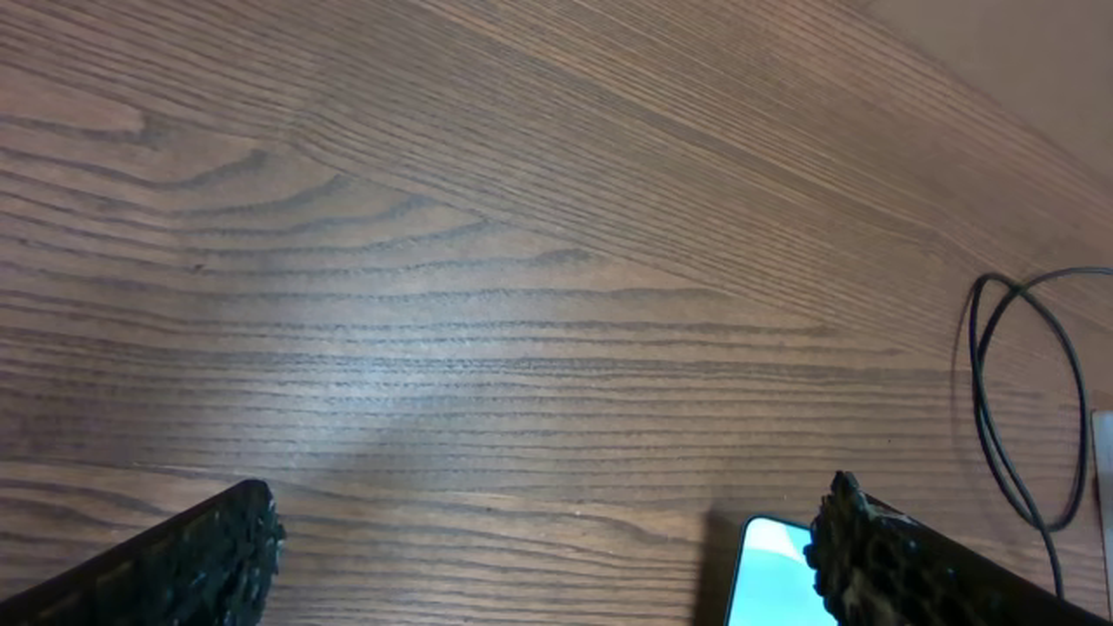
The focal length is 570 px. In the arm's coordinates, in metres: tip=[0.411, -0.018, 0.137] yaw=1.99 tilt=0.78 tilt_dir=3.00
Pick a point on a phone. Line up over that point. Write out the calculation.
Phone: pixel (774, 599)
Going straight down, the gripper lands at: (381, 458)
Offset right in the picture: about 0.203 m
Offset up in the picture: about -0.076 m
Picture right, in the arm's axes = (cos(yaw), sin(yaw)) = (cos(1.99), sin(1.99)) = (-0.407, 0.913)
Picture up, in the arm's axes = (-sin(yaw), cos(yaw)) = (-0.913, -0.407)
Move = offset right * picture right + offset up * picture up = 0.203 * (-0.407, 0.913) + (-0.076) * (-0.913, -0.407) = (-0.013, 0.216) m
Target = tip + move = (0.411, -0.018) + (-0.013, 0.216) = (0.398, 0.198) m
Distance to move = sqrt((-0.013)^2 + 0.216^2) = 0.216 m
Lined up before the move (within 0.02 m)? 0.216 >= 0.02, so no
